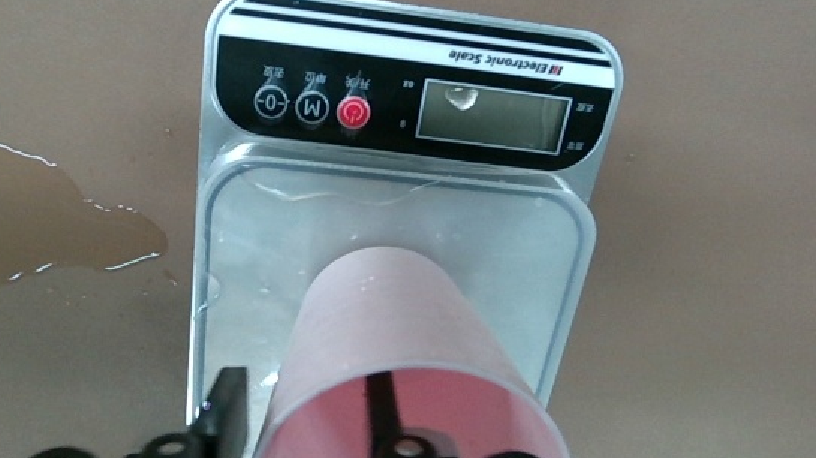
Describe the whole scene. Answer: An electronic scale with a clear tray, a black control panel and a blank-looking display rests on a brown surface. A pink cup is over the tray, with black gripper parts at the bottom edge of the view. A puddle of clear liquid lies to the left of the scale, and a few droplets are on the scale itself.
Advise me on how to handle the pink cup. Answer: Grip it gently and keep it upright in case it holds liquid.
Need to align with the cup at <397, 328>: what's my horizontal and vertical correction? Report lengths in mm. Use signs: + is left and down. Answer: [-25, -26]
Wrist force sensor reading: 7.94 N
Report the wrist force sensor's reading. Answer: 7.94 N
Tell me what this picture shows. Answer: A pink cup is in front of black gripper parts, over an electronic scale on a brown surface with some spilled liquid.
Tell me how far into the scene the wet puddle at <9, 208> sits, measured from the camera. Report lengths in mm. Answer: 231
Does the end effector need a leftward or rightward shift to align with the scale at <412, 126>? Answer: right
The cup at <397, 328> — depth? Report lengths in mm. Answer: 149
